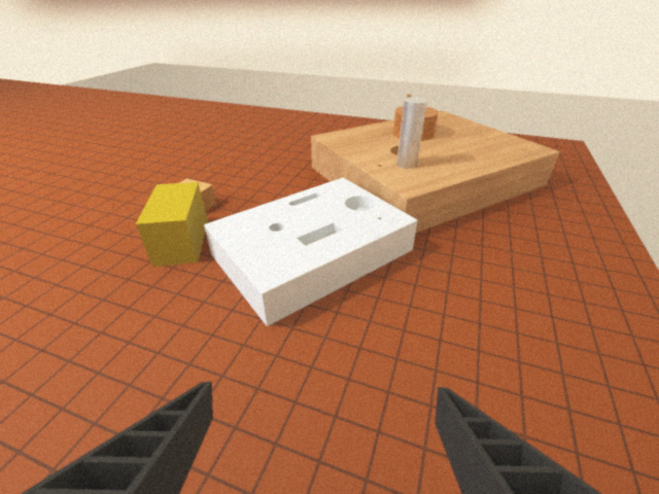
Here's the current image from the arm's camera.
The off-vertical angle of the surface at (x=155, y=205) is 90 degrees.
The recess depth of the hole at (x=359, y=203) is 0.5 inches.
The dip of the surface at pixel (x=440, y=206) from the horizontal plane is 90 degrees.
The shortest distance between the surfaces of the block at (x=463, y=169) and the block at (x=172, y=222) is 5.7 inches.
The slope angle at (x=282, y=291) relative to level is 90 degrees.
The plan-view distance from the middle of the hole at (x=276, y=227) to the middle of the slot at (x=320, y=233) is 1.4 inches.
